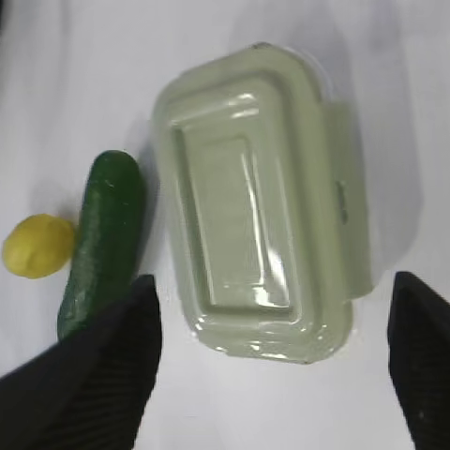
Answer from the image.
> Can you tell how far the lunch box near (260, 201) is from the camera? In cm, please.
22 cm from the camera.
